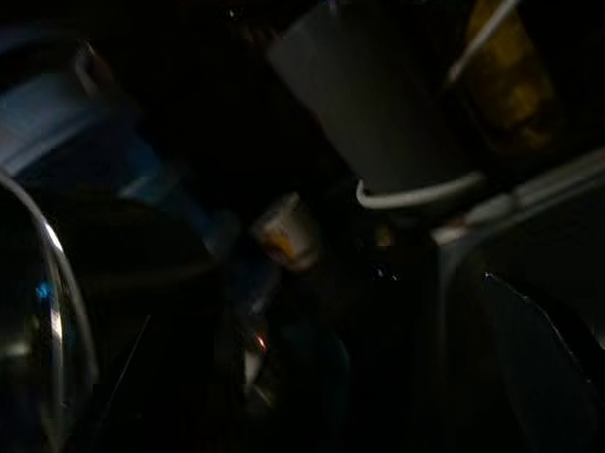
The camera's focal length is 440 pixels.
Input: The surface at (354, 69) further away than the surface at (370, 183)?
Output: Nope.
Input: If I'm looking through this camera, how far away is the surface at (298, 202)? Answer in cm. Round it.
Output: 56 cm.
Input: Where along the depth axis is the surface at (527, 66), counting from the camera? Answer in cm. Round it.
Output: 41 cm.
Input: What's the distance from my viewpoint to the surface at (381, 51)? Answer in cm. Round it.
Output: 40 cm.
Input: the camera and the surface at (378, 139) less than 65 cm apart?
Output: Yep.
